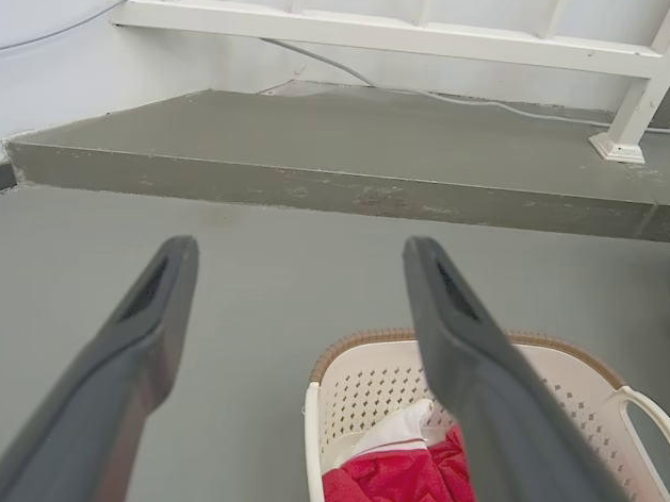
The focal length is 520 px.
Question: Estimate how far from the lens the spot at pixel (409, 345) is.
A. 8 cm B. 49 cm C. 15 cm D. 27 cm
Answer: B.

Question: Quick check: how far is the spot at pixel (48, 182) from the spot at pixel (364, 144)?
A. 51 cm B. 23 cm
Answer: A.

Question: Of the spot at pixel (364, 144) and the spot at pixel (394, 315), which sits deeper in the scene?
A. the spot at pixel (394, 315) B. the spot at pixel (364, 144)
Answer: B.

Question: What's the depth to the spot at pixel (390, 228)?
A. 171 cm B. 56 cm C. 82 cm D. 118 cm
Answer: C.

